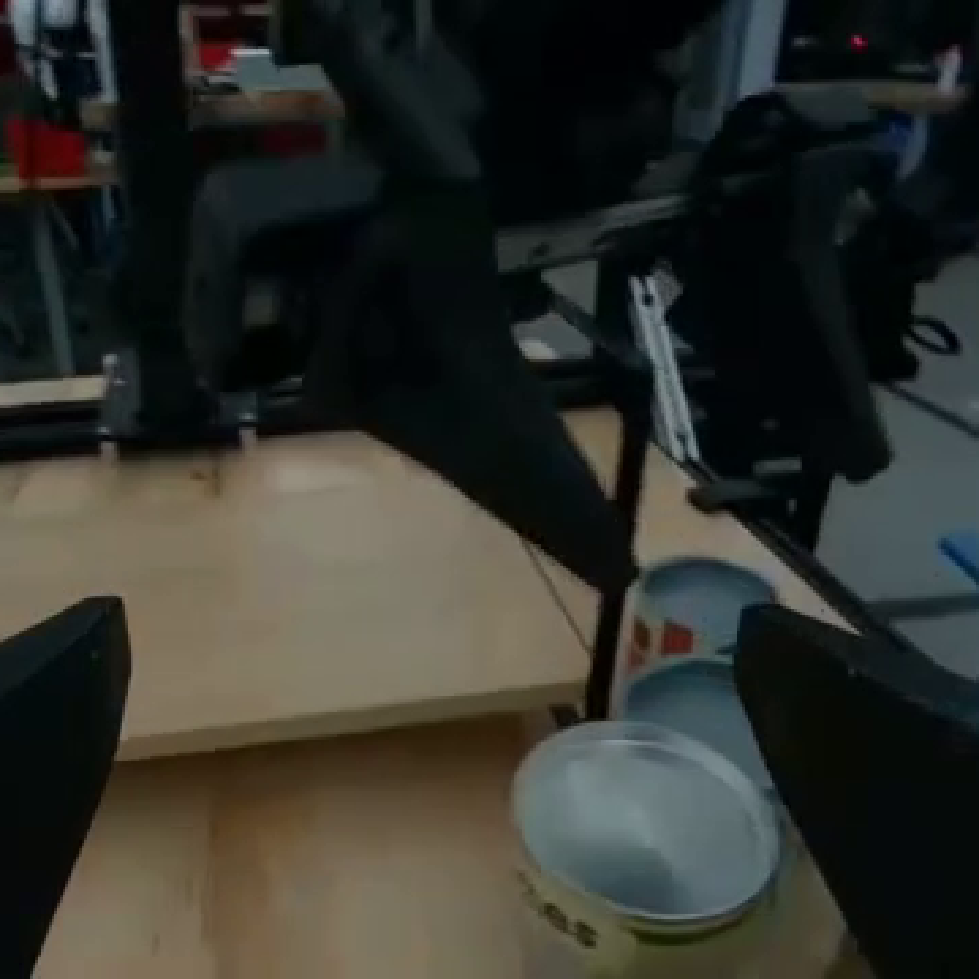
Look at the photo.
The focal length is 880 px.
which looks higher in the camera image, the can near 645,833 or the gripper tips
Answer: the gripper tips
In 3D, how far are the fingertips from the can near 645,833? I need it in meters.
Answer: 0.157
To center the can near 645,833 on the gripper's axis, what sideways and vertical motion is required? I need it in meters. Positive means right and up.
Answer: 0.063, -0.109
